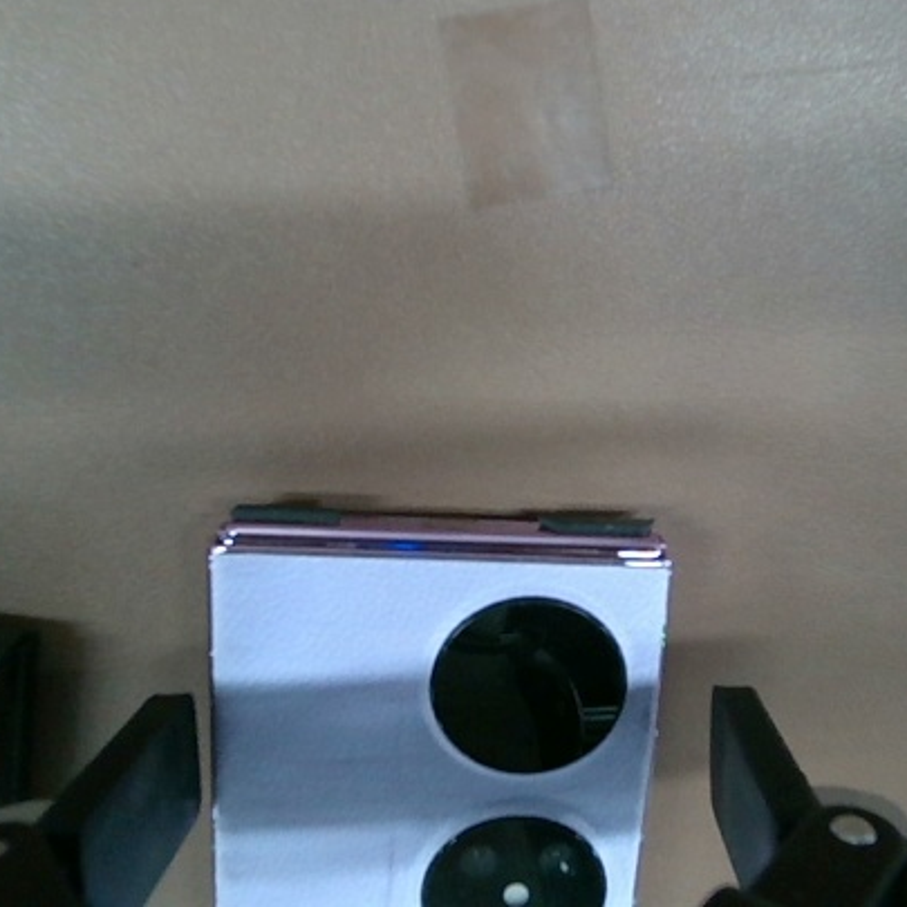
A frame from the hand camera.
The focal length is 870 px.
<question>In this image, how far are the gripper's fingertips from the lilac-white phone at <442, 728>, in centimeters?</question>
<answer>2.5 centimeters</answer>
